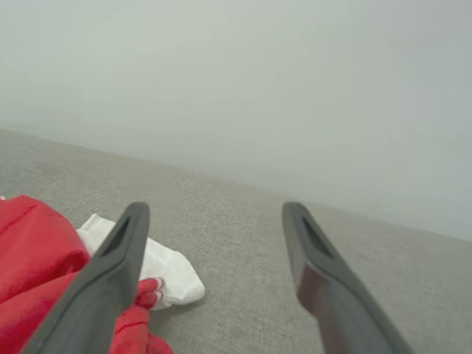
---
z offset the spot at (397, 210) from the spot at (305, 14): 3 inches
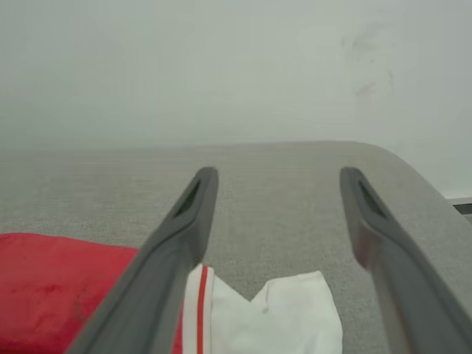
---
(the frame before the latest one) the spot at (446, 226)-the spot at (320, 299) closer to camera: The spot at (320, 299)
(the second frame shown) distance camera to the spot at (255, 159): 15 inches
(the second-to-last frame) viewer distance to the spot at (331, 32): 20 inches
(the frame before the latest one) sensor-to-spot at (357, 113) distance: 21 inches
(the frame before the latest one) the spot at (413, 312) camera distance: 10 inches
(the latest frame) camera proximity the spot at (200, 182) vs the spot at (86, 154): The spot at (200, 182)
